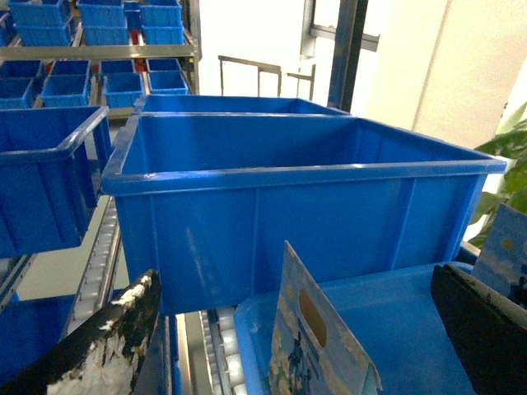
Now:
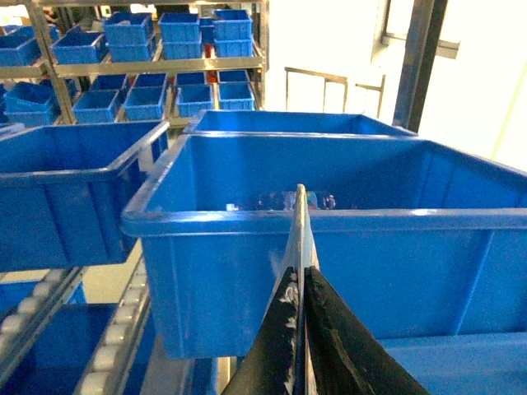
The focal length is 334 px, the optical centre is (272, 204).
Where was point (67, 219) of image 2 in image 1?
[14, 203]
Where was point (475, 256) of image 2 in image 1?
[403, 202]
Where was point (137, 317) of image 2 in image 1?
[103, 292]
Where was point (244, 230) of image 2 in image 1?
[216, 186]
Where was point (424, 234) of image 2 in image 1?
[364, 184]
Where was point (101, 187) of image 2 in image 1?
[51, 167]
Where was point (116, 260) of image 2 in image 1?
[70, 243]
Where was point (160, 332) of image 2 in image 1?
hidden
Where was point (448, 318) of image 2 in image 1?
[385, 257]
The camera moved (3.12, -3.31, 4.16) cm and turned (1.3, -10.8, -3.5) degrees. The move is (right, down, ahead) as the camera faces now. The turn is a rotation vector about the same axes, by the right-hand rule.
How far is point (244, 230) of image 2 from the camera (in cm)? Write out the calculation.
In image 1: (216, 186)
Lens distortion: small
Corrected for the turn = (216, 186) rotated by (-1.3, 10.8, 3.5) degrees = (280, 192)
Shift in y = 192 - 230 = -38 px
Pixels from centre = 192 - 204 = -12 px
Depth = (focal length * move down - pixels from centre * move ahead) / shift = (334 * (-3.31) - (-12) * 4.16) / (-38) = (-1105.54 - (-49.92)) / (-38) = -1055.62 / (-38) = 27.8 cm
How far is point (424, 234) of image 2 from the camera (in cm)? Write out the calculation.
In image 1: (364, 184)
Lens distortion: small
Corrected for the turn = (364, 184) rotated by (-1.3, 10.8, 3.5) degrees = (437, 198)
Shift in y = 198 - 234 = -36 px
Pixels from centre = 198 - 204 = -6 px
Depth = (focal length * move down - pixels from centre * move ahead) / shift = (334 * (-3.31) - (-6) * 4.16) / (-36) = (-1105.54 - (-24.96)) / (-36) = -1080.58 / (-36) = 30.0 cm
